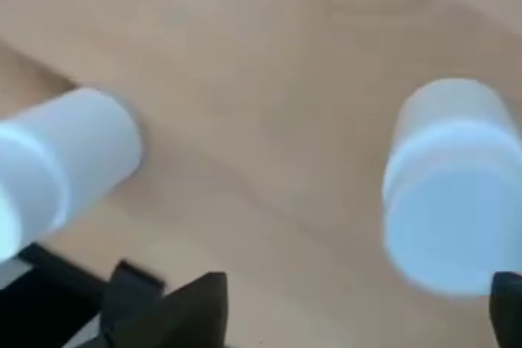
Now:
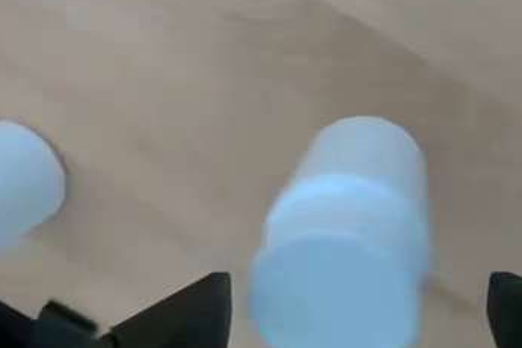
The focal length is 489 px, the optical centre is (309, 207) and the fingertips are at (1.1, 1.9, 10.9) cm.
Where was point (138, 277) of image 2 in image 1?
[211, 236]
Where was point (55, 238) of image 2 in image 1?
[128, 201]
